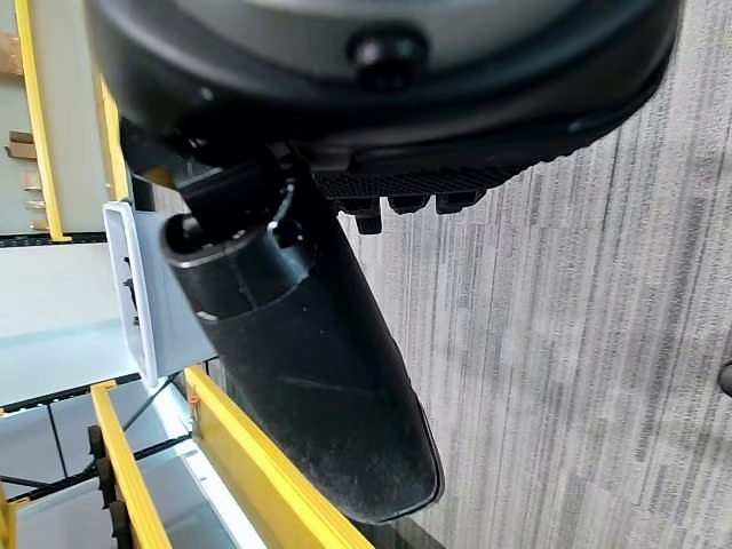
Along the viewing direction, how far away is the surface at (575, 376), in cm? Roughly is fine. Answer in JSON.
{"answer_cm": 59}
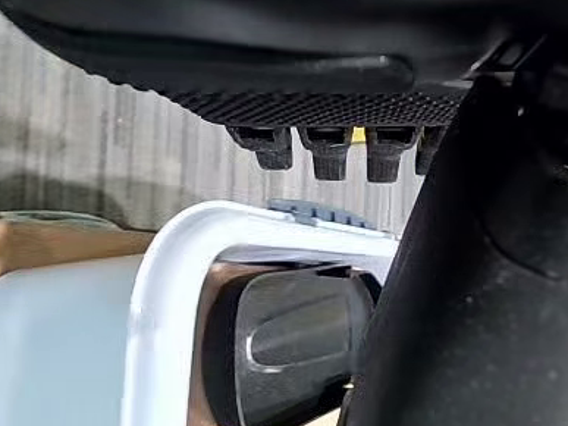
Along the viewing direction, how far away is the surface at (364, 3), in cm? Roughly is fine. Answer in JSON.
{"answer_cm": 5}
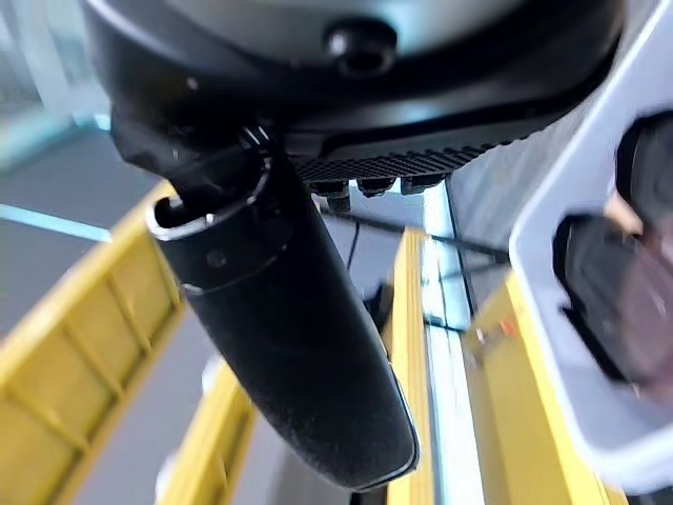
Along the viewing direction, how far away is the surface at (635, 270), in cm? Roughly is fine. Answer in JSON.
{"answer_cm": 41}
